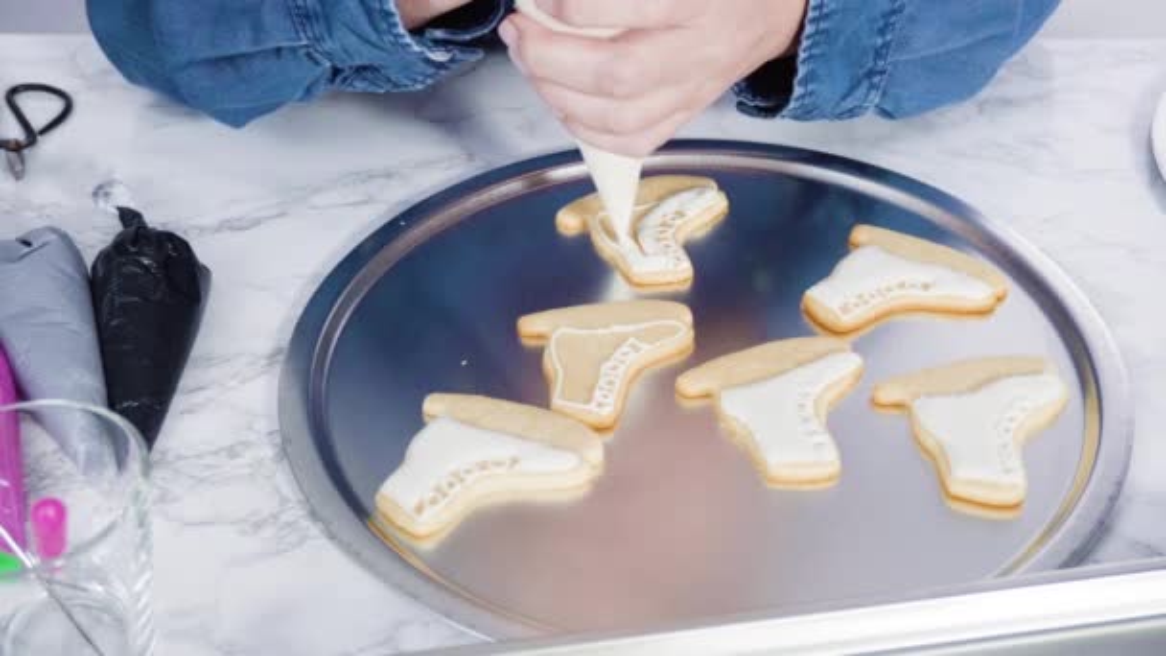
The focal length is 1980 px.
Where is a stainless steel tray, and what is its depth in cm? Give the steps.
Position in the image: (677, 453)
Opposite edges: (286, 390), (1126, 424)
Span in the image = √((1126 − 286)² + (424 − 390)²) = 841 px
Actual span ≈ 39.0 cm
Depth = focal length × actual span / span in the image = 1980 × 39.0 / 841 = 91.8 cm
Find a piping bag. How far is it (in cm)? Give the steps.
Position in the image: (144, 311)
Opposite edges: (123, 187), (152, 447)
Span in the image = √((152 − 123)² + (447 − 187)²) = 262 px
Actual span ≈ 12.6 cm
Depth = focal length × actual span / span in the image = 1980 × 12.6 / 262 = 95.2 cm
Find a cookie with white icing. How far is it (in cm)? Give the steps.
Position in the image: (484, 463)
Opposite edges: (376, 493), (593, 434)
Span in the image = √((593 − 376)² + (493 − 434)²) = 225 px
Actual span ≈ 10.1 cm
Depth = focal length × actual span / span in the image = 1980 × 10.1 / 225 = 88.9 cm
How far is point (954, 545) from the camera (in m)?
0.860
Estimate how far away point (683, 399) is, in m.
0.933
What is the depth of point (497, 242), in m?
1.035
